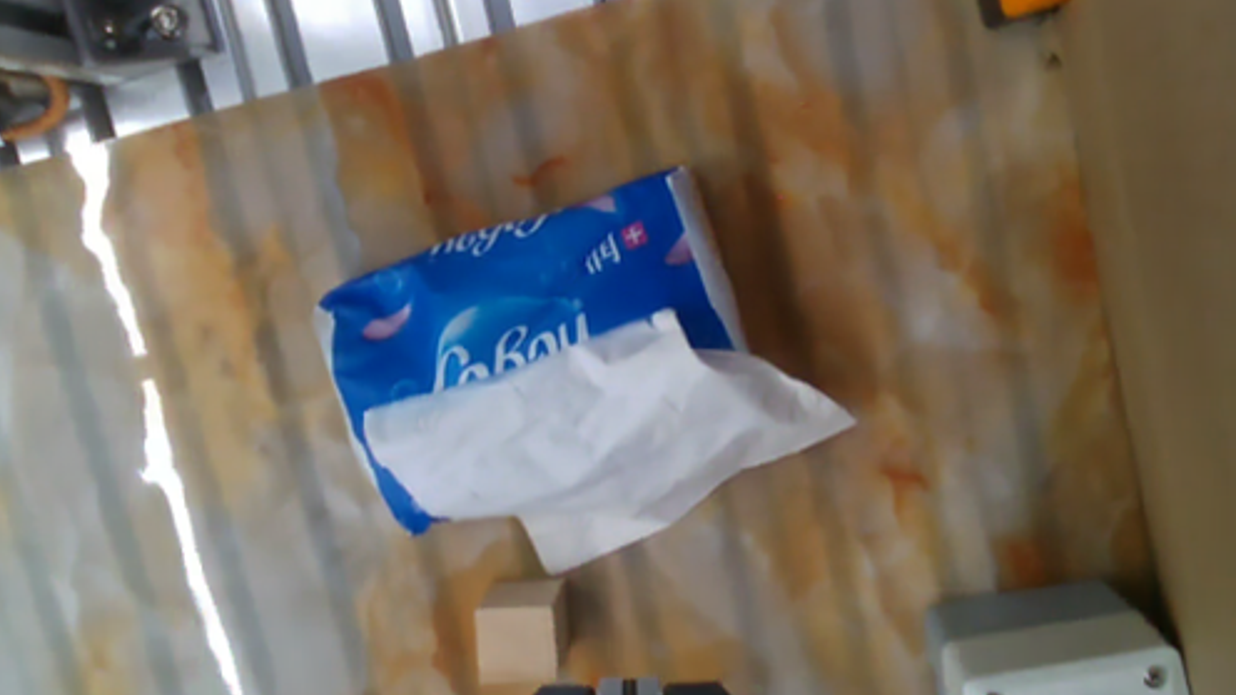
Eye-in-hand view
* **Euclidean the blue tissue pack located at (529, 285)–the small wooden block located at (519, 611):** 124 millimeters
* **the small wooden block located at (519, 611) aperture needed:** 34 millimeters
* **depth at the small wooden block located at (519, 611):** 422 millimeters
